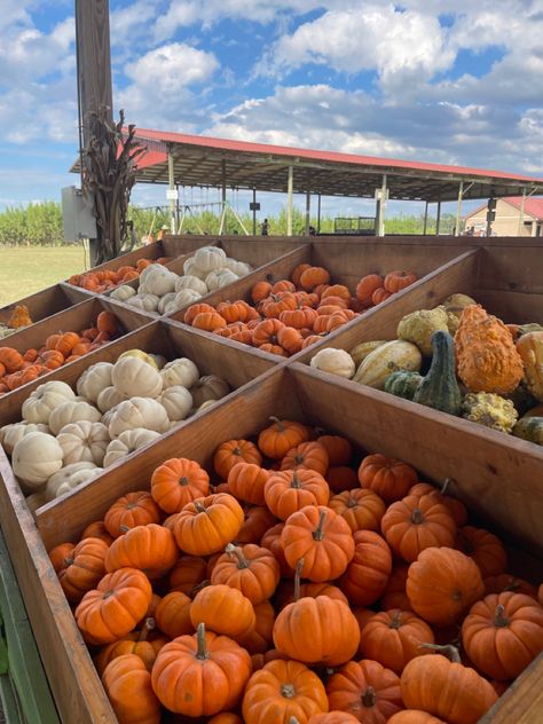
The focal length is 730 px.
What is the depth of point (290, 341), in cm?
120.9
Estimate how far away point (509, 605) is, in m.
0.696
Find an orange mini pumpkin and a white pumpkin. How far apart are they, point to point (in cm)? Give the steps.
Orange mini pumpkin: at (201, 674), depth ≈ 68.4 cm
White pumpkin: at (138, 416), depth ≈ 112.9 cm
Difference across the image ≈ 25.2 cm
Depth difference = 112.9 − 68.4 = 44.5 cm
Straight-line distance = √(difference across the image² + depth difference²) = √(25.2² + 44.5²) = 51.1 cm
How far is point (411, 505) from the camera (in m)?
0.806
